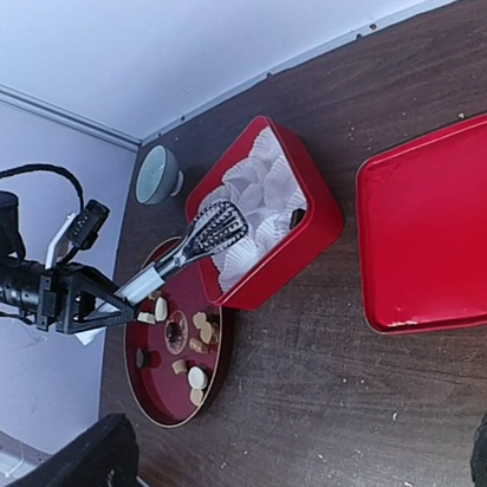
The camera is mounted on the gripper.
Q: Which edge of the photo, right or left, is the red lid at 459,246 farther from?
(A) right
(B) left
A: B
Q: If you read the photo like a line of English text, does the red box at 322,226 come before or after the middle?
(A) before
(B) after
A: B
Q: Sweeping your eyes across from the right edge, would the red box at 322,226 be seen before or after the midpoint?
(A) before
(B) after
A: A
Q: Coming at the red lid at 459,246 from the side opposite the gripper: is that from the left or right in the image?
(A) right
(B) left
A: A
